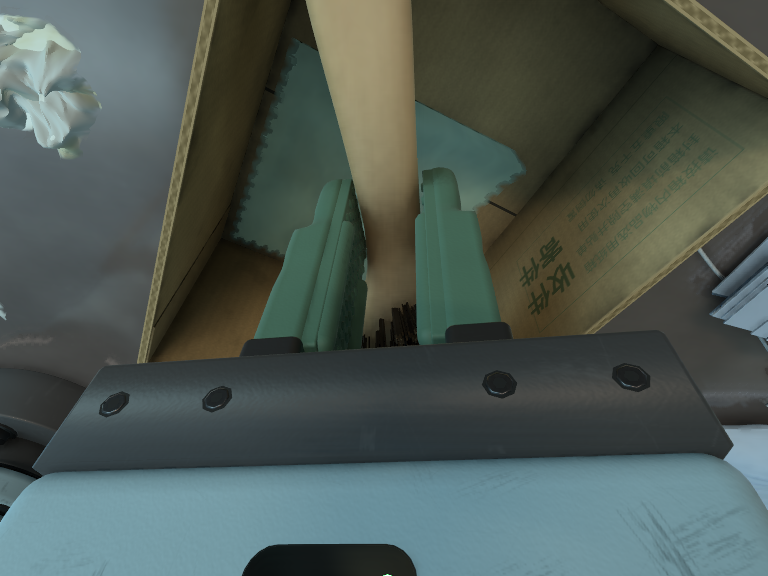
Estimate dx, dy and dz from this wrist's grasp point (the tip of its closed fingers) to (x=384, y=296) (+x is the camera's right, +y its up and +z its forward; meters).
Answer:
(-0.003, -0.031, 0.009)

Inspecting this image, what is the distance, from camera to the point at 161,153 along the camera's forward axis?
242 millimetres

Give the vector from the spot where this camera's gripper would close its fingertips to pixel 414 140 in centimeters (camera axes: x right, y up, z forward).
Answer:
(0.6, 1.5, -2.7)

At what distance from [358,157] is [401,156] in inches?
0.49

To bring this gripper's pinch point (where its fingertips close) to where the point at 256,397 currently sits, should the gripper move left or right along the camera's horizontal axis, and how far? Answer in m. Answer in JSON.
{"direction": "left", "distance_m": 0.023}

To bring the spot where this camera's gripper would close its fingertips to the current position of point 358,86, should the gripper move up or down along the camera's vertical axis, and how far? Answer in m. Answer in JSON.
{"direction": "up", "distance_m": 0.025}

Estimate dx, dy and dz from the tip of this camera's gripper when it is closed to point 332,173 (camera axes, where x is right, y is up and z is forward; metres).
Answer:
(-0.032, 0.037, 0.089)

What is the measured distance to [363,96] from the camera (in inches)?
4.42

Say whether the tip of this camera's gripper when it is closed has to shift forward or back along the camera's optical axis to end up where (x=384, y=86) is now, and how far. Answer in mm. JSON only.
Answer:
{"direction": "back", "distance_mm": 40}

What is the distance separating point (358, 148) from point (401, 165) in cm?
1.4

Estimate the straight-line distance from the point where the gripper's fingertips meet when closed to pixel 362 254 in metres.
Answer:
0.02

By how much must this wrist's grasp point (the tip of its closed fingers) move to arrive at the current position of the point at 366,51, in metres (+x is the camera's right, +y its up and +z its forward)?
(-0.007, 0.031, -0.045)

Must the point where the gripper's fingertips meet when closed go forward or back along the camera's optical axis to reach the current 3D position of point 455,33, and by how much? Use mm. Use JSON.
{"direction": "forward", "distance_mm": 44}

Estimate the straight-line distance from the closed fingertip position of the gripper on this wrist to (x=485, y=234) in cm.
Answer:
12.9

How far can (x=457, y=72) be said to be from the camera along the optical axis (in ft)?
0.67

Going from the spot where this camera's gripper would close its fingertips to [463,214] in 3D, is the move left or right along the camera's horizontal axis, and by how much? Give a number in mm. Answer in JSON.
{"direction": "right", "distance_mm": 18}

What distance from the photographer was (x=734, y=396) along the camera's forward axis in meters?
0.37

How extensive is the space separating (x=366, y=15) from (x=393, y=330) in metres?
0.10

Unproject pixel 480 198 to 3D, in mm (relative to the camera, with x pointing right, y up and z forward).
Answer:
(56, 52, 247)

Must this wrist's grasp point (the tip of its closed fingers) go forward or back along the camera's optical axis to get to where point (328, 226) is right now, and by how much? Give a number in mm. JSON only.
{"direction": "back", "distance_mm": 31}
